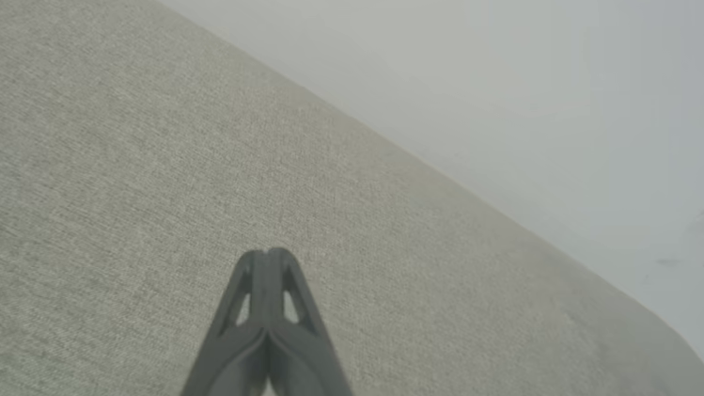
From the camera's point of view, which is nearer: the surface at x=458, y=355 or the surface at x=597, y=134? the surface at x=458, y=355
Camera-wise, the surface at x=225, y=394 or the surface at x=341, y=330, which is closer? the surface at x=225, y=394
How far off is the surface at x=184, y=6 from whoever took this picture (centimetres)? 60.5 centimetres
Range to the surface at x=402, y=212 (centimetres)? 37.4 centimetres
